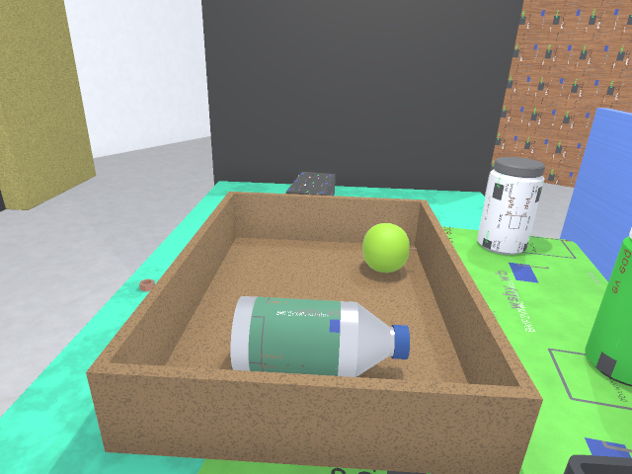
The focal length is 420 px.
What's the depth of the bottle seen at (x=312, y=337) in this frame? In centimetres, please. About 35.3cm
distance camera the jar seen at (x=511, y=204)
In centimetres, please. About 60.9cm
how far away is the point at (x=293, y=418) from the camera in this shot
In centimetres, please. About 28.9cm
